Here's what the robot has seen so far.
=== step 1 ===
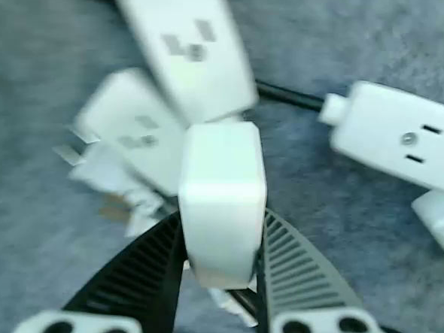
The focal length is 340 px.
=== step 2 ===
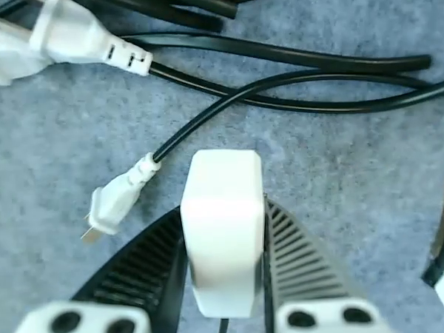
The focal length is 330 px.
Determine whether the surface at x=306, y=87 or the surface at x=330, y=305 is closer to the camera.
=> The surface at x=330, y=305
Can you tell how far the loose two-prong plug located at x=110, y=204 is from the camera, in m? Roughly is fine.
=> Approximately 0.17 meters
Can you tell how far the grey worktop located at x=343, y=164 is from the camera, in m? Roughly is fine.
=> Approximately 0.16 meters
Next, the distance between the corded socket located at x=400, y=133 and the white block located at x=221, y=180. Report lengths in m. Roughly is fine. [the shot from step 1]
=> Approximately 0.08 meters
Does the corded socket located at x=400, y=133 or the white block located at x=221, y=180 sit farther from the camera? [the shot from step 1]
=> The corded socket
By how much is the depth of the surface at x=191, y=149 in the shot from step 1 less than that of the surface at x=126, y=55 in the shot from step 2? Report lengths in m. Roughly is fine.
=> 0.04 meters
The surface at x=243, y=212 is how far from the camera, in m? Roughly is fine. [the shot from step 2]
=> Approximately 0.10 meters
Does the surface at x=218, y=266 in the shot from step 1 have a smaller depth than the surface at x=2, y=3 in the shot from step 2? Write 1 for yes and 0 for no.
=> 1
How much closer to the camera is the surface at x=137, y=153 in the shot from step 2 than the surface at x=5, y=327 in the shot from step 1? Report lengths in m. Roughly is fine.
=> 0.04 meters
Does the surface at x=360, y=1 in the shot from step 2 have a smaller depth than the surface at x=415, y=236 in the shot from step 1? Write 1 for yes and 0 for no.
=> 1
